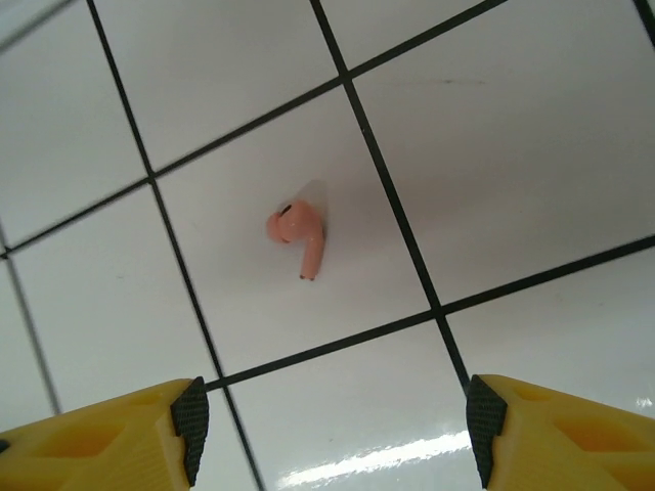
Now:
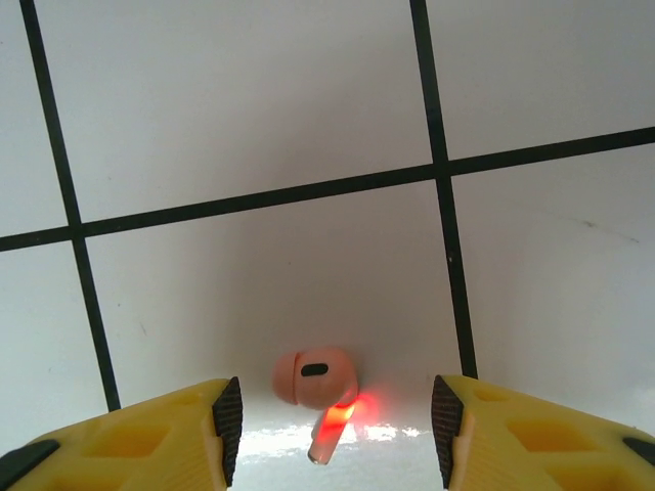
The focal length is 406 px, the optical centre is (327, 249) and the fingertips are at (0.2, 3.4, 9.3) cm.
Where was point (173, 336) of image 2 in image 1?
[212, 225]
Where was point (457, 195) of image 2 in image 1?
[359, 90]
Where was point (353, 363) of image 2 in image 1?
[317, 213]
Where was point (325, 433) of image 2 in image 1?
[309, 258]
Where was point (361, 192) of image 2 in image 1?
[303, 105]
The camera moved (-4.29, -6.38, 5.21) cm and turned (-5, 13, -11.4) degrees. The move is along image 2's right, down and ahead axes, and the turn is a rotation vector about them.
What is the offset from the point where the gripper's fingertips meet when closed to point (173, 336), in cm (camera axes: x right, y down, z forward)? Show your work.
Same point in image 1: (212, 225)
Lens distortion: small
With the camera's turn undone = (212, 225) rotated by (5, -13, 11.4) degrees = (114, 151)
Disparity in y = 151 - 336 = -185 px
Pixels from centre = 151 - 249 = -98 px
Depth = (focal length * move down - pixels from centre * move ahead) / disparity = (406 * (-6.38) - (-98) * 5.21) / (-185) = (-2590.28 - (-510.58)) / (-185) = -2079.7 / (-185) = 11.2 cm
Right of the camera = (x - centre x) * depth / focal length = (173 - 327) * 11.2 / 406 = -4.2 cm
Down from the camera = (y - centre y) * depth / focal length = (336 - 249) * 11.2 / 406 = 2.4 cm
From the fingertips = (right, down, depth) - fingertips = (-4.2, 2.4, 11.2) - (0.2, 3.4, 9.3) = (-4.4, -1.0, 1.9) cm
Between the fingers? no
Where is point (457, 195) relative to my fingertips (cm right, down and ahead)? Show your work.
Same point in image 1: (359, 90)
Lens distortion: small
With the camera's turn undone = (359, 90) rotated by (5, -13, 11.4) degrees = (302, 49)
Disparity in x = 302 - 457 = -155 px
Pixels from centre = 302 - 327 = -25 px
Depth = (focal length * move right - pixels from centre * move ahead) / disparity = (406 * (-4.29) - (-25) * 5.21) / (-155) = (-1741.74 - (-130.25)) / (-155) = -1611.49 / (-155) = 10.4 cm
Right of the camera = (x - centre x) * depth / focal length = (457 - 327) * 10.4 / 406 = 3.3 cm
Down from the camera = (y - centre y) * depth / focal length = (195 - 249) * 10.4 / 406 = -1.4 cm
From the fingertips = (right, down, depth) - fingertips = (3.3, -1.4, 10.4) - (0.2, 3.4, 9.3) = (3.1, -4.8, 1.1) cm
Between the fingers? no
